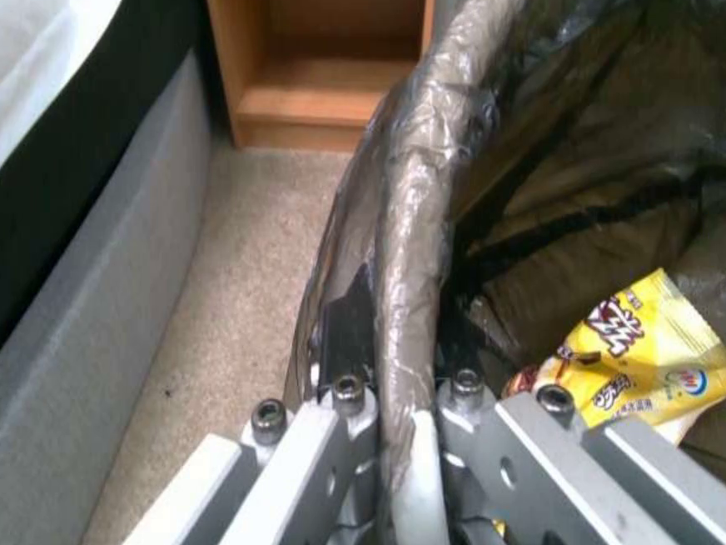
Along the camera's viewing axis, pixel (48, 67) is 0.36 m out.
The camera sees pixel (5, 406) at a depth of 0.37 m.
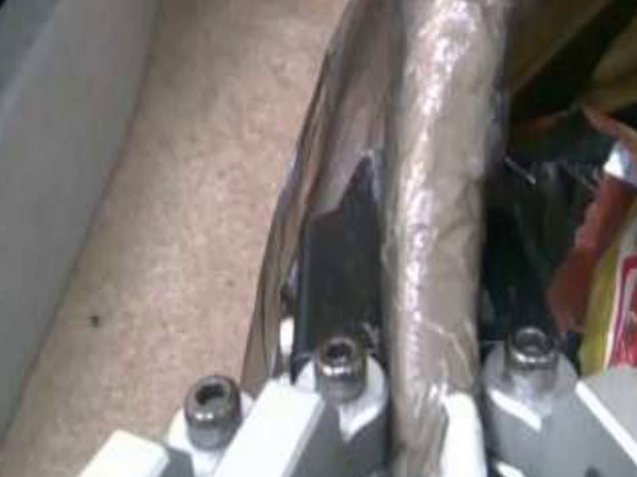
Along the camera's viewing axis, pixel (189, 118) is 0.75 m out.
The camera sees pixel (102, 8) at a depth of 0.65 m.
